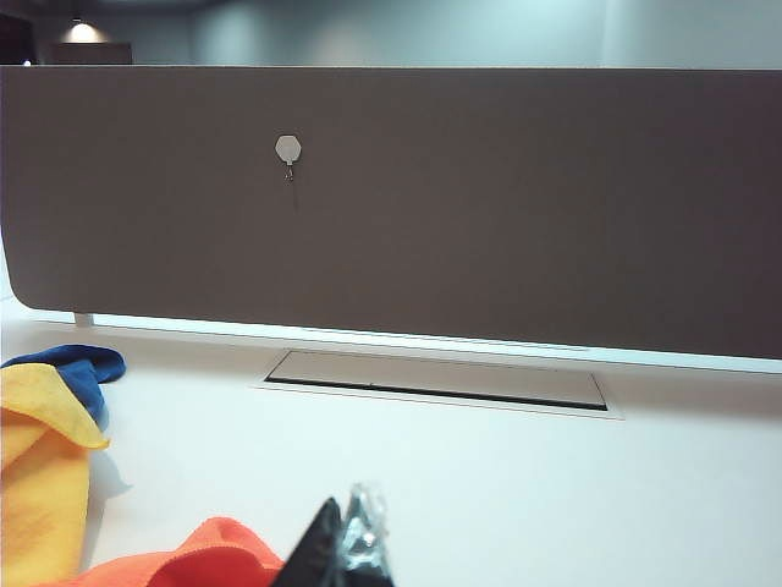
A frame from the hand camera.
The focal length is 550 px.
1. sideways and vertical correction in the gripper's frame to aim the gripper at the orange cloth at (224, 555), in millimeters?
left by 81 mm; down by 180 mm
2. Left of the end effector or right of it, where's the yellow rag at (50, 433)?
left
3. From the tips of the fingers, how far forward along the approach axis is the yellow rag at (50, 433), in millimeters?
212 mm
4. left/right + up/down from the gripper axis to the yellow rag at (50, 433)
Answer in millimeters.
left by 237 mm; down by 205 mm
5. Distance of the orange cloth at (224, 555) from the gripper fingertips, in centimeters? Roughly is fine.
22 cm
